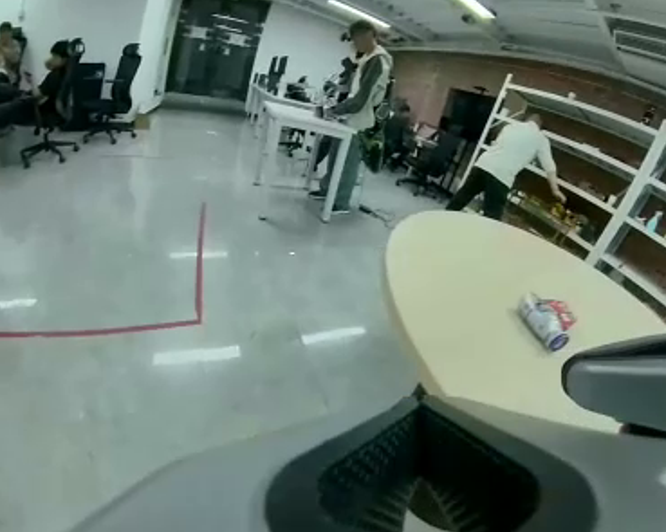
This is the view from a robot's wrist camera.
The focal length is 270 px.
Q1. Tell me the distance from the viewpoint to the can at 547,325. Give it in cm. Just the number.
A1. 30.3

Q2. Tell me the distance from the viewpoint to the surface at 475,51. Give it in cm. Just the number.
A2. 350.3

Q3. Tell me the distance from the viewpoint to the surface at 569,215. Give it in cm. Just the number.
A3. 216.7

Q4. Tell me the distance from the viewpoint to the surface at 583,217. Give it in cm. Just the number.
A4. 202.2

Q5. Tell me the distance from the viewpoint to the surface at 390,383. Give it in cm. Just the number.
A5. 108.7

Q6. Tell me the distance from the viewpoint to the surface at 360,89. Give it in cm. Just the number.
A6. 180.5

